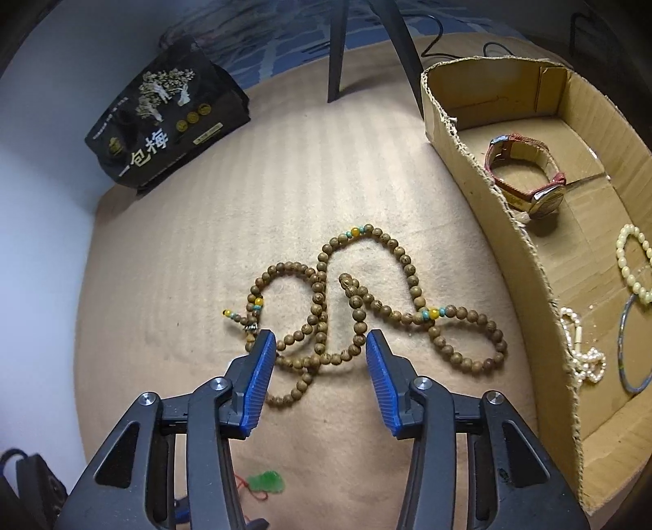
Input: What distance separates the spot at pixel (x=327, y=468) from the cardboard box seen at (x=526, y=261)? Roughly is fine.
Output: ~15 cm.
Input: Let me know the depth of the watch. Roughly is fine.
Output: ~12 cm.
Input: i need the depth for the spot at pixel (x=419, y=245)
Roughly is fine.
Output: ~14 cm.
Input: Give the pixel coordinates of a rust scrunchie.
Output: No rust scrunchie in this image.
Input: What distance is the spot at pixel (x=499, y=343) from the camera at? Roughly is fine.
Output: ~10 cm.
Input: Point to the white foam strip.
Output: No white foam strip visible.
